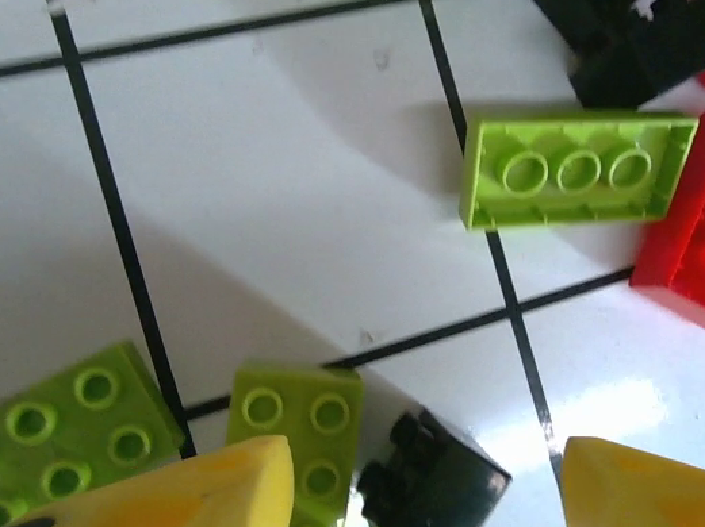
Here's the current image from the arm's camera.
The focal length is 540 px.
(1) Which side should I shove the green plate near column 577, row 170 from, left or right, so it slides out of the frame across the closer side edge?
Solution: left
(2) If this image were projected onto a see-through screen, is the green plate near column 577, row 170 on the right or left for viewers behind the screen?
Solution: left
